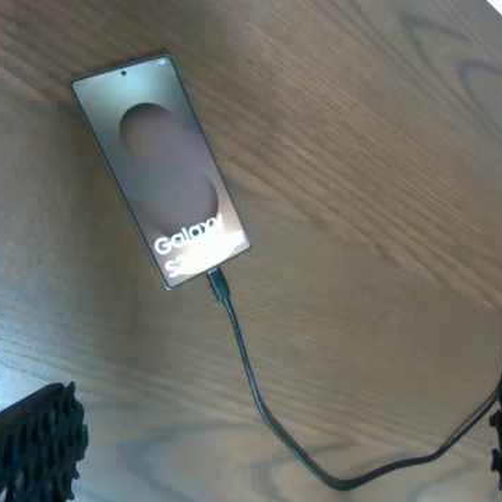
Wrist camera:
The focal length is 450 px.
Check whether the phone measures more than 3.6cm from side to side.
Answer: yes
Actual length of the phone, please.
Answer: 16.2cm
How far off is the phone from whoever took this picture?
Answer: 32.9cm
